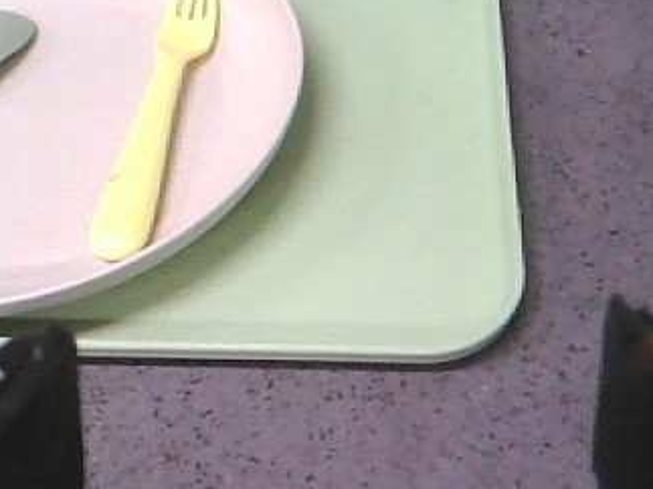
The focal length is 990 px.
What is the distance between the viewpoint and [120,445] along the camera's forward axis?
32.4 cm

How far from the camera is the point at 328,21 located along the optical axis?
444 mm

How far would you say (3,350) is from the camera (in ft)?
0.358

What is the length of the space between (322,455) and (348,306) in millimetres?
53

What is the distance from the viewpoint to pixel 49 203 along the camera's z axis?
38.4 centimetres

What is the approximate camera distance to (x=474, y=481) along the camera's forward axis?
0.310 metres

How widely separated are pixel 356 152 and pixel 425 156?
0.027m

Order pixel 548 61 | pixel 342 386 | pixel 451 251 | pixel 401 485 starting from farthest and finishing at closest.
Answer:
1. pixel 548 61
2. pixel 451 251
3. pixel 342 386
4. pixel 401 485

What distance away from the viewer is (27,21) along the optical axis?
1.455 feet

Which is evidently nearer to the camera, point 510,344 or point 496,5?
point 510,344

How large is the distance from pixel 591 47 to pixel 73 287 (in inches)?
9.55

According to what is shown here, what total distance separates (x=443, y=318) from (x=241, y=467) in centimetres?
8.2

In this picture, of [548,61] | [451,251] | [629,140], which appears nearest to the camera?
[451,251]

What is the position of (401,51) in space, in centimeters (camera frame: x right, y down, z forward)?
(3.3, -8.4, 42.8)

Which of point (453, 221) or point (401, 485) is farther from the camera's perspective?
point (453, 221)

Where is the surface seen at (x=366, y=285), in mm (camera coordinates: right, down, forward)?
(14, 14, 352)

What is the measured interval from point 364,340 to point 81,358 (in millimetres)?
96

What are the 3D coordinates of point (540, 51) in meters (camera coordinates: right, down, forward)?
(0.093, -0.083, 0.427)

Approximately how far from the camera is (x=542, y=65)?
1.381ft

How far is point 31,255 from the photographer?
1.210 feet

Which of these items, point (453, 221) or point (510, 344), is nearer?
point (510, 344)

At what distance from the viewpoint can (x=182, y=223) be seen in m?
0.373

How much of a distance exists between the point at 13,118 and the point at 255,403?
0.562 ft
